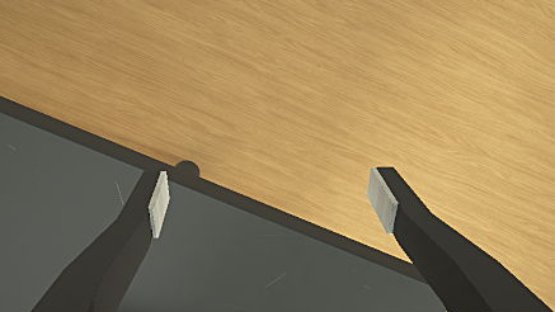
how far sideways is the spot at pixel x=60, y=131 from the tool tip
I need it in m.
Close to 0.139m left.
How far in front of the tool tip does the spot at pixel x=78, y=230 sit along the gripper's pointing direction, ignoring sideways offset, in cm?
8.1cm or so.
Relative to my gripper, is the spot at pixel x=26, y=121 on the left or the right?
I'd say left.
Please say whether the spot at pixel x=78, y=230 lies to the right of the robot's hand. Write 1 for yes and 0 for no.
0
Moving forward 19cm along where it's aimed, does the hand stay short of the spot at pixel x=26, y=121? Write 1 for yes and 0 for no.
0
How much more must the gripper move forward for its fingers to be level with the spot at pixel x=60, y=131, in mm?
I'd say 105mm.
